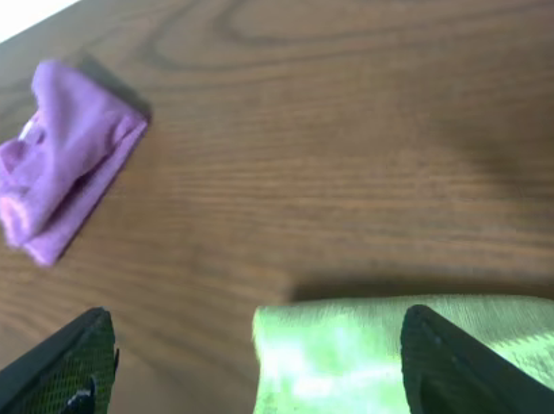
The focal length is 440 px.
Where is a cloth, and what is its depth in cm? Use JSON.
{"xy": [61, 161], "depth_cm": 31.8}
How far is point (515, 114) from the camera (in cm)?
19.3
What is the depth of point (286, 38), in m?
0.284
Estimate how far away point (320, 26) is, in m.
0.270
